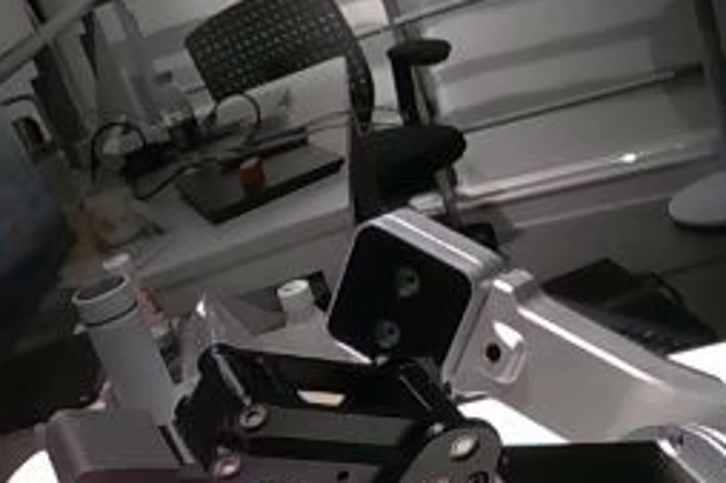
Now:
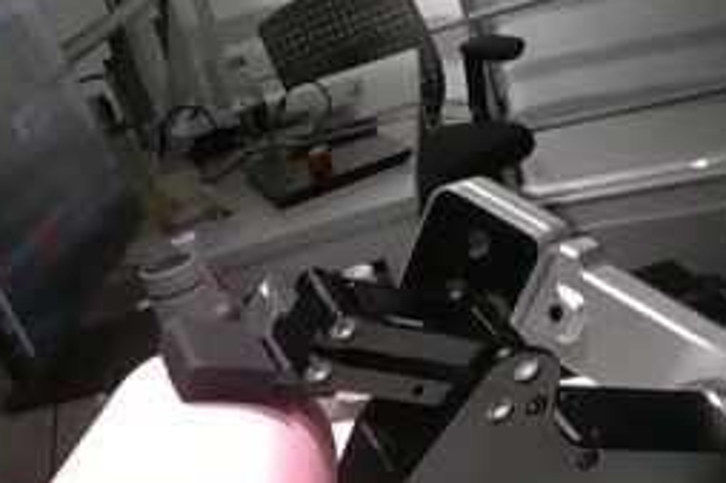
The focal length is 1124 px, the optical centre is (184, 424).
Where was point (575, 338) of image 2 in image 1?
[515, 379]
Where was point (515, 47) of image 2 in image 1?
[442, 50]
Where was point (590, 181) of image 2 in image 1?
[522, 179]
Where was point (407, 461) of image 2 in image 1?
out of view
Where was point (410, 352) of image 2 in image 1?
[330, 436]
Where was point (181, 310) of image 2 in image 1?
[116, 335]
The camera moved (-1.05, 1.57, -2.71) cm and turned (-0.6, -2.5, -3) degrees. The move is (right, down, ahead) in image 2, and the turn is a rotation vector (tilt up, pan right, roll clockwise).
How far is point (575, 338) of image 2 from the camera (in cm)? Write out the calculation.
In image 1: (515, 379)
Lens distortion: small
Without the rotation = (515, 379) rotated by (0.6, 2.5, 3) degrees = (571, 385)
Parallax in y = 385 - 338 = 47 px
Pixels from centre = 385 - 424 = -39 px
Depth = (focal length * move down - pixels from centre * move ahead) / parallax = (1124 * 1.57 - (-39) * (-2.71)) / 47 = (1764.68 - 105.69) / 47 = 1658.99 / 47 = 35.3 cm
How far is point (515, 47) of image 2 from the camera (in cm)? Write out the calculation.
In image 1: (442, 50)
Lens distortion: small
Without the rotation = (442, 50) rotated by (0.6, 2.5, 3) degrees = (515, 48)
Parallax in y = 48 - 47 = 1 px, too small to triangulate
Depth: about 289.2 cm
